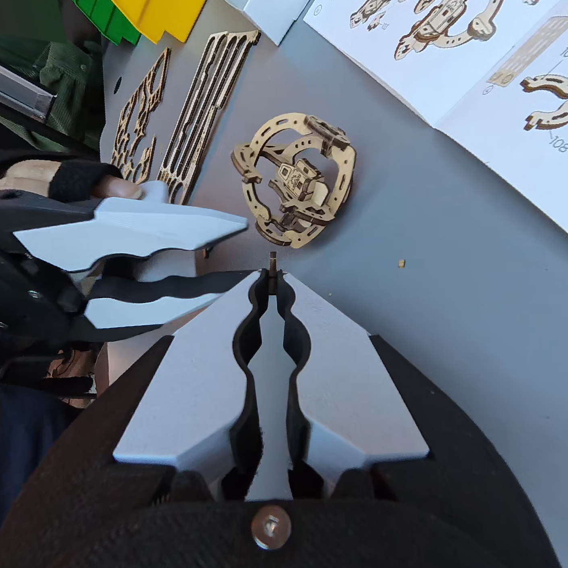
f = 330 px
the surface at (368, 88) distance from lens - 6.9 in
measured depth of the surface at (155, 433) - 2.6 in
the surface at (328, 215) range from camera - 5.9 in
camera range to the surface at (530, 381) - 3.9 in
the surface at (239, 287) distance to camera - 4.7 in
the surface at (498, 367) ↔ the surface at (239, 287) distance - 3.6 in
measured depth of the surface at (498, 367) - 4.2 in
